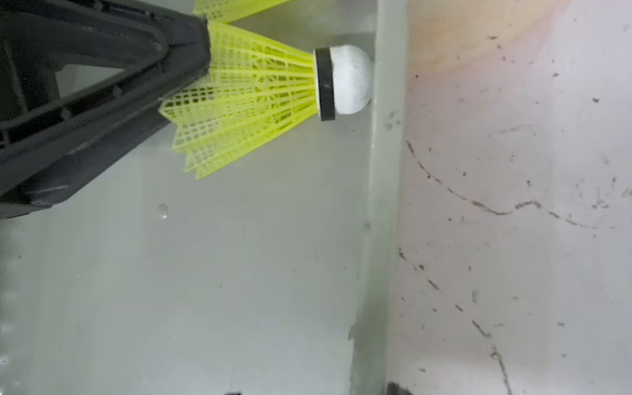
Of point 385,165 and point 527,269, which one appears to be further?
point 527,269

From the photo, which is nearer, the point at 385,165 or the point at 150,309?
the point at 385,165

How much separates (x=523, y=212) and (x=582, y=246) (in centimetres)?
2.1

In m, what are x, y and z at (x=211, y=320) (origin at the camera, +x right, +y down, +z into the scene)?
(-0.050, 0.055, 0.184)

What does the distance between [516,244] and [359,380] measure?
0.08 m

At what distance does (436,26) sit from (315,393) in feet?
0.50

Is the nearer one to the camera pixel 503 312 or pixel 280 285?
pixel 503 312

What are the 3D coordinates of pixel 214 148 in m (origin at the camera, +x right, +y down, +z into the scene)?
(-0.039, -0.018, 0.148)

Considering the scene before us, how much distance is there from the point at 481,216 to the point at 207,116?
109mm

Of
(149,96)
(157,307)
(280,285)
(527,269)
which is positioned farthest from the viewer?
(157,307)

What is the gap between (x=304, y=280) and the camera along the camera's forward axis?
0.17 m

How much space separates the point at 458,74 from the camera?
0.515 feet

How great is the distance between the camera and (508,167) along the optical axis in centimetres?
14.7

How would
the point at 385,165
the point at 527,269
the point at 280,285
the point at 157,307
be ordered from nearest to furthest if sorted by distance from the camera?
1. the point at 385,165
2. the point at 527,269
3. the point at 280,285
4. the point at 157,307

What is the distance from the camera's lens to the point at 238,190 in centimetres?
18.5

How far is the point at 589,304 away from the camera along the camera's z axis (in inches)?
5.28

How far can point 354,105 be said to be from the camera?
151mm

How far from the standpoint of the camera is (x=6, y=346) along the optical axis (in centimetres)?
23.0

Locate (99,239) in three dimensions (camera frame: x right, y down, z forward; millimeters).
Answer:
(-122, 22, 216)

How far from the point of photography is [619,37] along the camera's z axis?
13.9cm

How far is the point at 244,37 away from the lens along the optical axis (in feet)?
0.46

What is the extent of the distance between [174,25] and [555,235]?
148 mm

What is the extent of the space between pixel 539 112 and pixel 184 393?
0.19 meters
